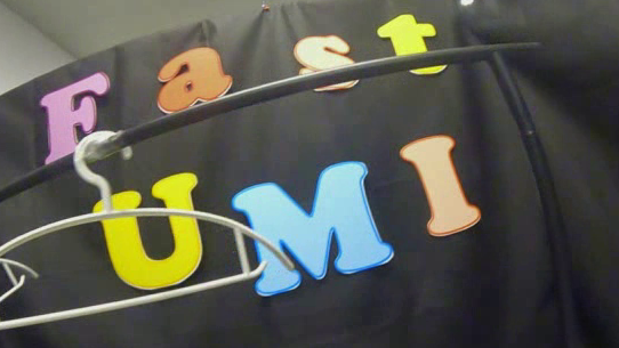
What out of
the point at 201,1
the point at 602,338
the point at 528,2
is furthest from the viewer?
the point at 201,1

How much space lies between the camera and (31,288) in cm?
81.9

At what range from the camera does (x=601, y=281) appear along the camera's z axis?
677 millimetres

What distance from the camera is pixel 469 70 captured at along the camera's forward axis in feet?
3.62

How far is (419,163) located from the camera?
38.69 inches

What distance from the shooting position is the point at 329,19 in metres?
1.15

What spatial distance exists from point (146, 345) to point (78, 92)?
2.969 feet

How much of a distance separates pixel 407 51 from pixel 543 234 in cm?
77.9

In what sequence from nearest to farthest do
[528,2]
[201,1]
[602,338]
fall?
[602,338], [528,2], [201,1]

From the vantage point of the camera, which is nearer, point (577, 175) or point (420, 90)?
point (577, 175)

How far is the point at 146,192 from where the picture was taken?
925 mm

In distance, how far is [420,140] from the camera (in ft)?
3.30

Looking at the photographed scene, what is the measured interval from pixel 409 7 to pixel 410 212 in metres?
0.87

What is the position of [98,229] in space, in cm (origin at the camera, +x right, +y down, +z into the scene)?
(-58.9, 15.2, 88.8)

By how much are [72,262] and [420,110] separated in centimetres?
112.9

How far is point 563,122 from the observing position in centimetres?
84.5

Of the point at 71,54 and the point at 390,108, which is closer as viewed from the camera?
the point at 390,108

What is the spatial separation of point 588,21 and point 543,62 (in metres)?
0.23

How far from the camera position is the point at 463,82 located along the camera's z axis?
3.577 ft

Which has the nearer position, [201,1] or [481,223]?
[481,223]

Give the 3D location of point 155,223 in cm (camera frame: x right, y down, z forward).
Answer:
(-40.9, 13.5, 90.2)

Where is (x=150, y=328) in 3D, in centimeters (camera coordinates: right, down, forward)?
(-42.4, 43.7, 80.8)

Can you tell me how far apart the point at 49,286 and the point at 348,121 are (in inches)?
40.59
